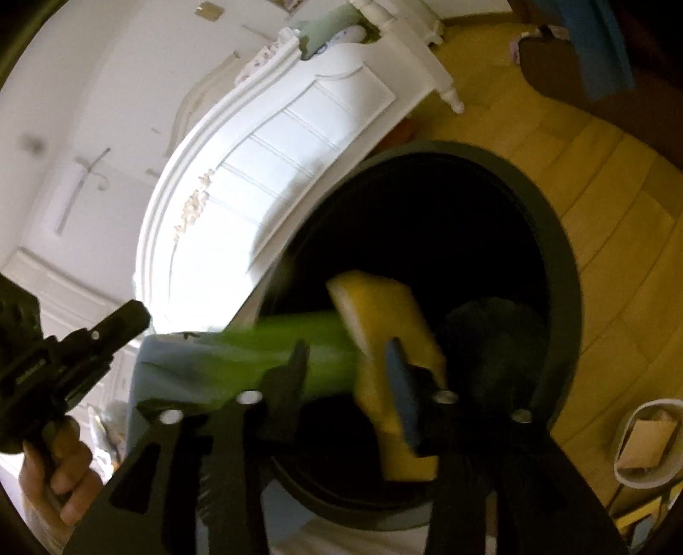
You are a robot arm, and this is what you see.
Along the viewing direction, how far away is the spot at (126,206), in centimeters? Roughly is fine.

about 213 cm

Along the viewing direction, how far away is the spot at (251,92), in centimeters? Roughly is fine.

about 61 cm

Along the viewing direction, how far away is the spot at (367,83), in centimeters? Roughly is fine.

about 69 cm

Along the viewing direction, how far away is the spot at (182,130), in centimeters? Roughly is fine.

about 203 cm

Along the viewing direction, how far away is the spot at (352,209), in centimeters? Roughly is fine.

about 26 cm

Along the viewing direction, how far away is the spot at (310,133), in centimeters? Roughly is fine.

about 77 cm

